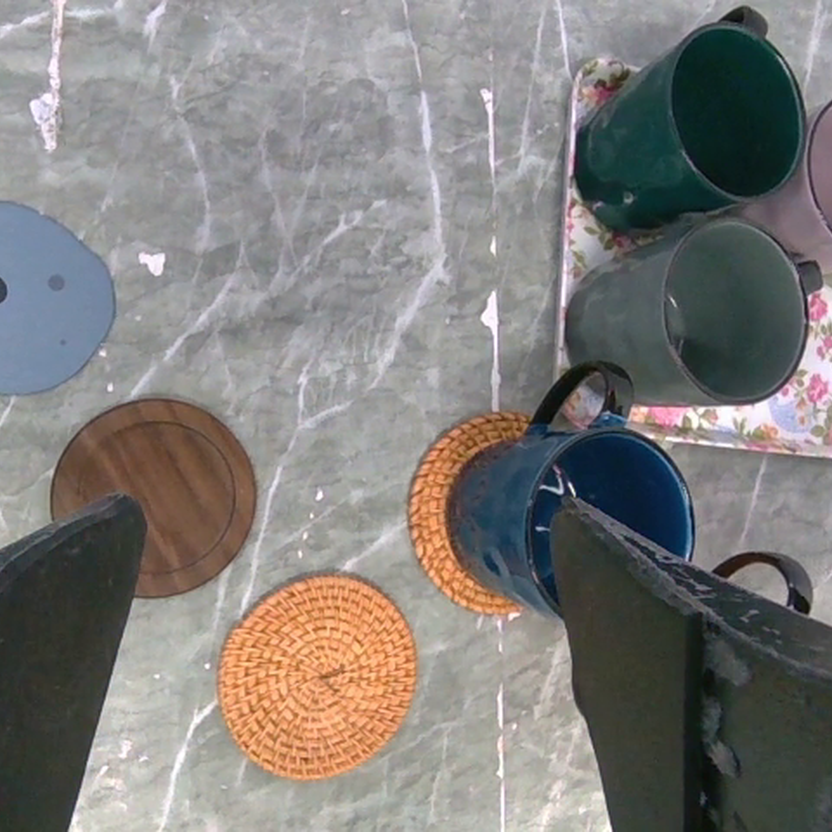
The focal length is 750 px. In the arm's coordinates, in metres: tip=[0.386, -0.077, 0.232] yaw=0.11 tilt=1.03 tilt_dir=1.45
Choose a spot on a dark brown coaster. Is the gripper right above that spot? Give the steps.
Dark brown coaster: at (156, 451)
Where the gripper would land: (195, 500)
Offset right in the picture ≈ -0.019 m
Offset up in the picture ≈ 0.022 m
Picture right, in the arm's axes = (cos(yaw), sin(yaw)) = (cos(0.11), sin(0.11)) = (0.994, 0.110)
Picture up, in the arm's axes = (-sin(yaw), cos(yaw)) = (-0.110, 0.994)
Move = offset right × picture right + offset up × picture up = -0.019 × (0.994, 0.110) + 0.022 × (-0.110, 0.994) = (-0.021, 0.020) m
Goal = tip + move = (0.386, -0.077) + (-0.021, 0.020) = (0.365, -0.057) m
Distance to move = √((-0.021)² + 0.020²) = 0.029 m
Lined up (within 0.02 m)? 0.029 ≥ 0.02, so no
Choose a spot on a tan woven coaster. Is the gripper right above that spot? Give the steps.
Tan woven coaster: at (316, 675)
Where the gripper would land: (195, 500)
Offset right in the picture ≈ 0.060 m
Offset up in the picture ≈ -0.084 m
Picture right, in the arm's axes = (cos(yaw), sin(yaw)) = (cos(0.11), sin(0.11)) = (0.994, 0.110)
Picture up, in the arm's axes = (-sin(yaw), cos(yaw)) = (-0.110, 0.994)
Move = offset right × picture right + offset up × picture up = 0.060 × (0.994, 0.110) + (-0.084) × (-0.110, 0.994) = (0.069, -0.077) m
Goal = tip + move = (0.386, -0.077) + (0.069, -0.077) = (0.455, -0.154) m
Distance to move = √(0.069² + (-0.077)²) = 0.103 m
Lined up (within 0.02 m)? 0.103 ≥ 0.02, so no
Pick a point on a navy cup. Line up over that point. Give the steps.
Navy cup: at (602, 467)
Where the gripper would land: (195, 500)
Offset right in the picture ≈ 0.185 m
Offset up in the picture ≈ 0.018 m
Picture right, in the arm's axes = (cos(yaw), sin(yaw)) = (cos(0.11), sin(0.11)) = (0.994, 0.110)
Picture up, in the arm's axes = (-sin(yaw), cos(yaw)) = (-0.110, 0.994)
Move = offset right × picture right + offset up × picture up = 0.185 × (0.994, 0.110) + 0.018 × (-0.110, 0.994) = (0.182, 0.038) m
Goal = tip + move = (0.386, -0.077) + (0.182, 0.038) = (0.568, -0.039) m
Distance to move = √(0.182² + 0.038²) = 0.186 m
Lined up to begin with (within 0.02 m)? 0.186 ≥ 0.02, so no
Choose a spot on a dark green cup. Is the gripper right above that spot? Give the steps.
Dark green cup: at (647, 148)
Where the gripper would land: (195, 500)
Offset right in the picture ≈ 0.201 m
Offset up in the picture ≈ 0.174 m
Picture right, in the arm's axes = (cos(yaw), sin(yaw)) = (cos(0.11), sin(0.11)) = (0.994, 0.110)
Picture up, in the arm's axes = (-sin(yaw), cos(yaw)) = (-0.110, 0.994)
Move = offset right × picture right + offset up × picture up = 0.201 × (0.994, 0.110) + 0.174 × (-0.110, 0.994) = (0.181, 0.195) m
Goal = tip + move = (0.386, -0.077) + (0.181, 0.195) = (0.567, 0.118) m
Distance to move = √(0.181² + 0.195²) = 0.266 m
Lined up (within 0.02 m)? 0.266 ≥ 0.02, so no
